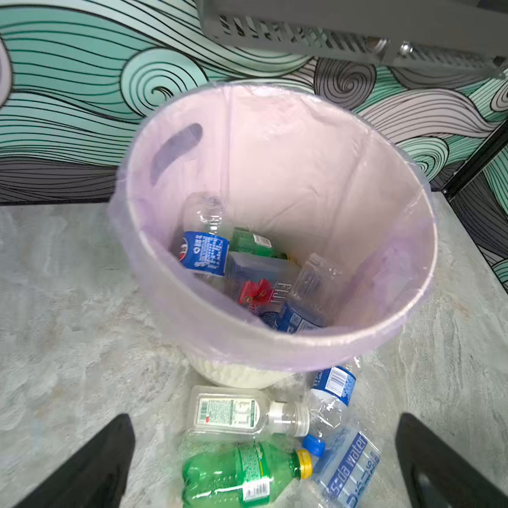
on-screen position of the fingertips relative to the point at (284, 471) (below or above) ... above
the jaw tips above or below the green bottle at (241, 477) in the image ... above
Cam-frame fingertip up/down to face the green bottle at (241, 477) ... down
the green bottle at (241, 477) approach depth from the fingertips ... 12.9 cm
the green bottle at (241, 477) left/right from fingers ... left 2.5 cm
